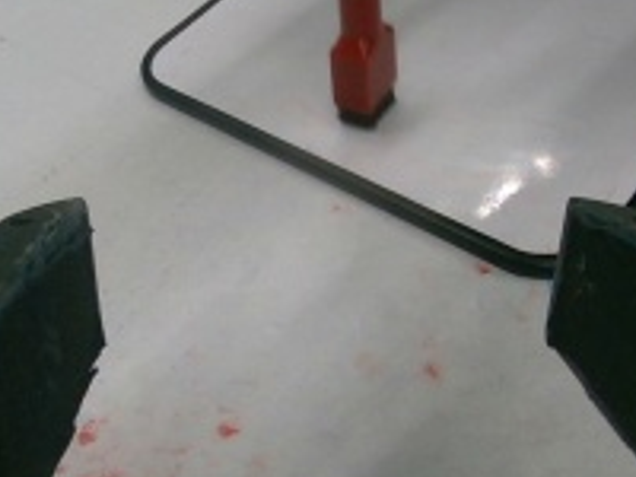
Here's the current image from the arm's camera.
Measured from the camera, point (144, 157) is 0.21 meters away.
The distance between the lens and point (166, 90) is 0.22 meters.
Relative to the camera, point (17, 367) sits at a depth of 0.08 meters.
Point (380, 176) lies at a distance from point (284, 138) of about 0.03 meters.
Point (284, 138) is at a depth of 0.20 meters.
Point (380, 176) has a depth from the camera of 0.18 meters.
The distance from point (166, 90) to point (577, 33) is 0.12 meters.
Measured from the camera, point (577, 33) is 0.20 meters away.
